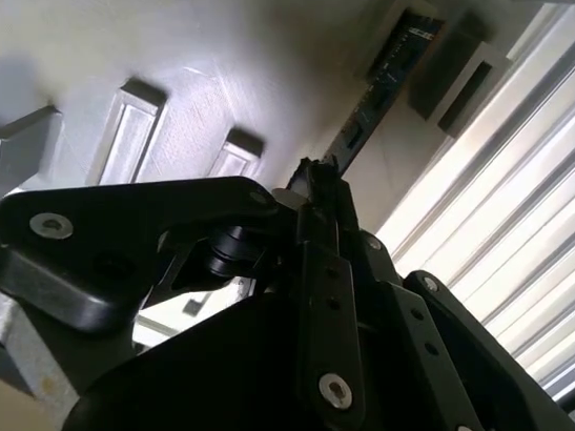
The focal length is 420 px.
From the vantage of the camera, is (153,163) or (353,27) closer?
(353,27)

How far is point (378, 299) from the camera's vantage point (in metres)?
0.10

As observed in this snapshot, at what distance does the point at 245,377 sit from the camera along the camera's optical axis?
7.0cm

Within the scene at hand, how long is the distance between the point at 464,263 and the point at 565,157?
7.6 cm

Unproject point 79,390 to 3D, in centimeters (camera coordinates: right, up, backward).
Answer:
(-3.0, -2.5, -6.0)

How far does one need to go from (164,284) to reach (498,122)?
17.2cm

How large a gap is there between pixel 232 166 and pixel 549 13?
0.492 ft

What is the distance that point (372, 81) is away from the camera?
171mm

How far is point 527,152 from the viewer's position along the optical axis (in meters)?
0.20

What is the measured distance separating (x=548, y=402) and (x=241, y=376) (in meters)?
0.06

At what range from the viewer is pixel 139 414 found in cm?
5.7

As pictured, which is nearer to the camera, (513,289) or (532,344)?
(513,289)

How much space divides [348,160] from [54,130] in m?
0.13

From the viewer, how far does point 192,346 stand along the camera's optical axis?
7.1 cm

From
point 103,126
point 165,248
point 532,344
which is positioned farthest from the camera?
point 532,344

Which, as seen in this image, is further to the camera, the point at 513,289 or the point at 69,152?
the point at 513,289

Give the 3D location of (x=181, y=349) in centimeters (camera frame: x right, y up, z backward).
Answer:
(-1.7, -2.2, -6.9)

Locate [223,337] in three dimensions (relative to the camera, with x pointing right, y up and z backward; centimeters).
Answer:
(-1.1, -2.2, -7.5)

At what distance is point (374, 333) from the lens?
8.9 cm

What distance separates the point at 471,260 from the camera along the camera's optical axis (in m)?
0.23

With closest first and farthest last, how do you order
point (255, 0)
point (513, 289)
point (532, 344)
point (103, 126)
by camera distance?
1. point (255, 0)
2. point (103, 126)
3. point (513, 289)
4. point (532, 344)

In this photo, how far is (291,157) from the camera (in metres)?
0.19

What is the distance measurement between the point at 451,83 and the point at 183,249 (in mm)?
124
